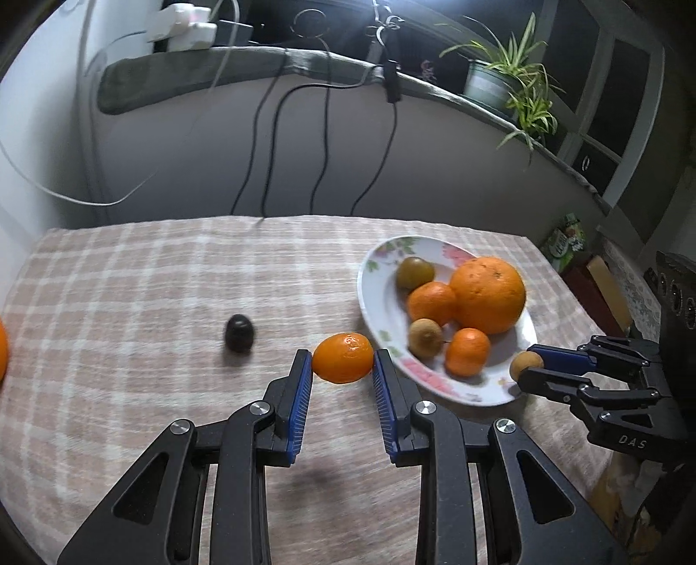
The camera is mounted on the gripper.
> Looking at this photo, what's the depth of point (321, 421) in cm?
~15.3 cm
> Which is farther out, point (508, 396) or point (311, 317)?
point (311, 317)
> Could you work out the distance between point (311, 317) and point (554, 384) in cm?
~18.3 cm
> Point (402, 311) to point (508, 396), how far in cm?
~11.3 cm
